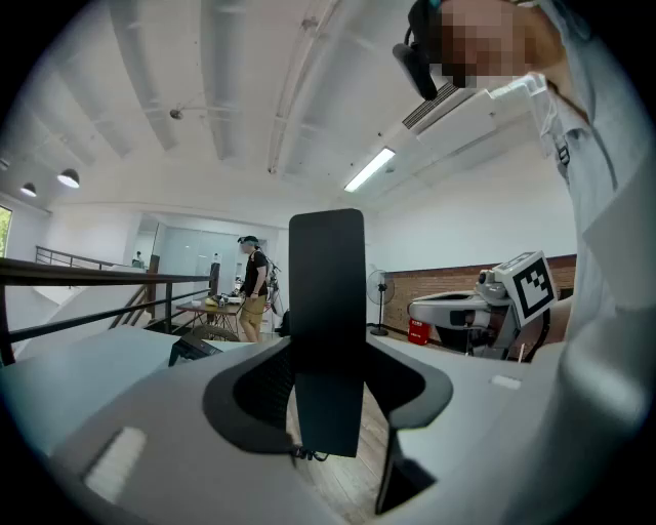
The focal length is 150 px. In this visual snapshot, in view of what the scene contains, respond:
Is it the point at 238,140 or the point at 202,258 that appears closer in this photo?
the point at 238,140

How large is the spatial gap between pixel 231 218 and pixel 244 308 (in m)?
1.910

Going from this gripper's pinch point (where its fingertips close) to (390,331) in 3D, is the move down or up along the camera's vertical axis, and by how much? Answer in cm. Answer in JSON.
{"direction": "down", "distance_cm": 161.8}

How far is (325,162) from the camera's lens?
2759 mm

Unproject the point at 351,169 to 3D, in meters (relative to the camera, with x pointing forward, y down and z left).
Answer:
(2.857, -1.864, -0.489)

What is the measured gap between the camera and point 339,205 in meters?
3.694

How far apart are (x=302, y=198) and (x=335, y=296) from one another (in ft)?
11.739

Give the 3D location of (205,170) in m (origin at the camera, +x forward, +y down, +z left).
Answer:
(2.485, -1.916, 2.572)

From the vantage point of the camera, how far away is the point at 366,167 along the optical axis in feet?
7.022

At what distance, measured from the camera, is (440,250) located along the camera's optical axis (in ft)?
8.212

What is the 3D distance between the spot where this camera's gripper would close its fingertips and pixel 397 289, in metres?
3.761

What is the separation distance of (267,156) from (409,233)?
3358 millimetres

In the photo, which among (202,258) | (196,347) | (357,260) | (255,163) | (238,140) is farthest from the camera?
(202,258)

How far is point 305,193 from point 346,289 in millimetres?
3666

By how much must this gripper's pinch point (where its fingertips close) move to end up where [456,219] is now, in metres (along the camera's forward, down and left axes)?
(2.100, -0.781, -2.283)

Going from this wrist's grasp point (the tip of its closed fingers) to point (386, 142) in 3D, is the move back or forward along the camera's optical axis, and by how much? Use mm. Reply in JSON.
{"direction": "forward", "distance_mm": 1919}

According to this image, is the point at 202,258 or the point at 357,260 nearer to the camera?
the point at 357,260

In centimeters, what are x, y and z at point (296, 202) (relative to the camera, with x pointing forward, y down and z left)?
(325.3, -129.5, 66.9)

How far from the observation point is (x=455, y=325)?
153mm

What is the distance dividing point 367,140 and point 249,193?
2456mm

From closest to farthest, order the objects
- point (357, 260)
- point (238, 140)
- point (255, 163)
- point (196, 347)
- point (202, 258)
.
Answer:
point (357, 260)
point (196, 347)
point (238, 140)
point (255, 163)
point (202, 258)

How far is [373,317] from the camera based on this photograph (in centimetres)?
385.5

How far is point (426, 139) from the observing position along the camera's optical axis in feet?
4.508

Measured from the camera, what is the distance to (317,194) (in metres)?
3.468

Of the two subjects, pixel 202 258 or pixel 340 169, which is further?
pixel 202 258

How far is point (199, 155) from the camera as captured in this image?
2418 millimetres

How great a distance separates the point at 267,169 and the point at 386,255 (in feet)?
11.323
